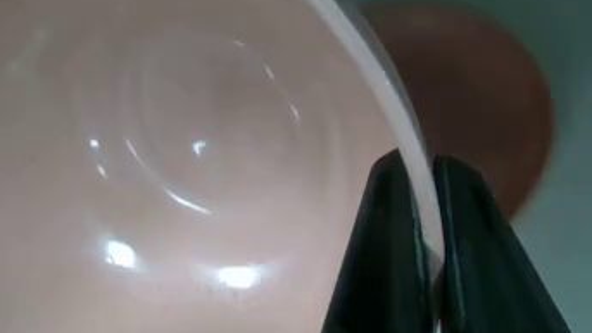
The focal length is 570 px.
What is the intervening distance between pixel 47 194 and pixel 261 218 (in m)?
0.064

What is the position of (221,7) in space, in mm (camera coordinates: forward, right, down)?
(138, -17, -37)

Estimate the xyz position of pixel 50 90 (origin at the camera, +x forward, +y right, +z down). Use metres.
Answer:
(0.167, -0.066, -0.021)

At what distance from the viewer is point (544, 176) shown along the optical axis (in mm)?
262

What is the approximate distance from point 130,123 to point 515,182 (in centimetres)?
17.9

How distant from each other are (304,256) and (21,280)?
84 mm

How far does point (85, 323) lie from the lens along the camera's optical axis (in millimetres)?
176

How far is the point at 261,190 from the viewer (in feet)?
0.531

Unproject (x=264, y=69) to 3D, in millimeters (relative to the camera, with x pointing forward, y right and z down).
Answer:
(145, -7, -24)

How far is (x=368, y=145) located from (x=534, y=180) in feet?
0.529

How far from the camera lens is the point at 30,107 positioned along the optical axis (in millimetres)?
169

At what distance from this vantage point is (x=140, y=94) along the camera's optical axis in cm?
16.4

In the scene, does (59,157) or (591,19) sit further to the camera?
(591,19)

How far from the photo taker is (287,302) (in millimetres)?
160

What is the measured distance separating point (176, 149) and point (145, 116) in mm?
12

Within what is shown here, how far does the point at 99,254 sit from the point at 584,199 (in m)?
0.209

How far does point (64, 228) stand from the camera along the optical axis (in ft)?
0.589

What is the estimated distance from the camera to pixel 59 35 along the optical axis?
158 mm

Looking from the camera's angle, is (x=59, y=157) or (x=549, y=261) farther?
(x=549, y=261)

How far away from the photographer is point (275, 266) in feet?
0.540
